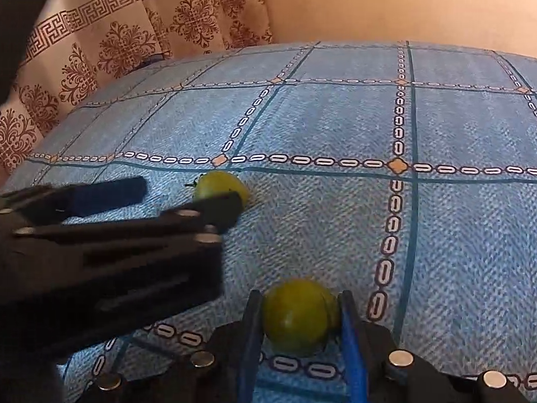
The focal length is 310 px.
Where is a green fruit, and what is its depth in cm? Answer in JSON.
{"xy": [300, 312], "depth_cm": 10.7}
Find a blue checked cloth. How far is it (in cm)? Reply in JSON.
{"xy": [497, 209], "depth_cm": 14.7}
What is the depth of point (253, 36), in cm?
90.4
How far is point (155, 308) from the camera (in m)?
0.078
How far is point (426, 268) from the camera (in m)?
0.137
